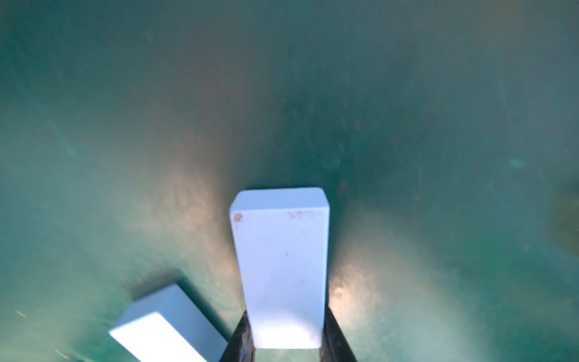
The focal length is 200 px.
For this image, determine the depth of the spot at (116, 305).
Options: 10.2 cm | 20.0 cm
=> 10.2 cm
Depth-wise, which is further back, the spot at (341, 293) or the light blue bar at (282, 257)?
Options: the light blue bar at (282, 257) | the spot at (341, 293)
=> the spot at (341, 293)
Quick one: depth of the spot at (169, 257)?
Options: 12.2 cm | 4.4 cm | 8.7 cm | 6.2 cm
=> 8.7 cm
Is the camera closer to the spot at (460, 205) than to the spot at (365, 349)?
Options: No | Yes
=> Yes
